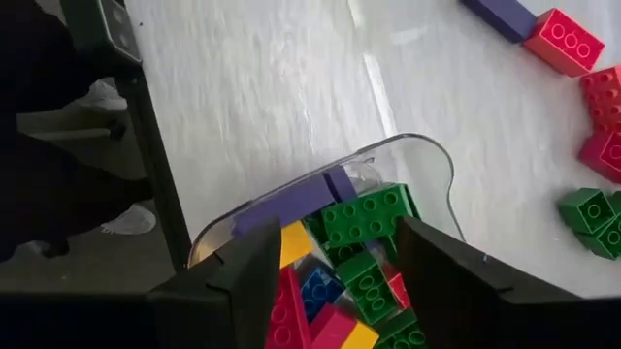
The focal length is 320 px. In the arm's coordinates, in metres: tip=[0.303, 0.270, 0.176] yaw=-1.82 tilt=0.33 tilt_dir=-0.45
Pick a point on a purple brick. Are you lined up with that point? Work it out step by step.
Purple brick: pixel (291, 201)
Where the gripper would land: (312, 190)
Error right in the picture ~ -0.016 m
Error up in the picture ~ -0.008 m
Picture right, in the arm's axes = (cos(yaw), sin(yaw)) = (cos(-1.82), sin(-1.82)) = (-0.247, -0.969)
Picture up, in the arm's axes = (-sin(yaw), cos(yaw)) = (0.969, -0.247)
Move = error right * picture right + error up * picture up = -0.016 * (-0.247, -0.969) + (-0.008) * (0.969, -0.247) = (-0.004, 0.017) m
Goal = tip + move = (0.303, 0.270) + (-0.004, 0.017) = (0.299, 0.287) m
Distance to move = sqrt((-0.004)**2 + 0.017**2) = 0.017 m
Lined up (within 0.02 m)? 0.017 < 0.02, so yes
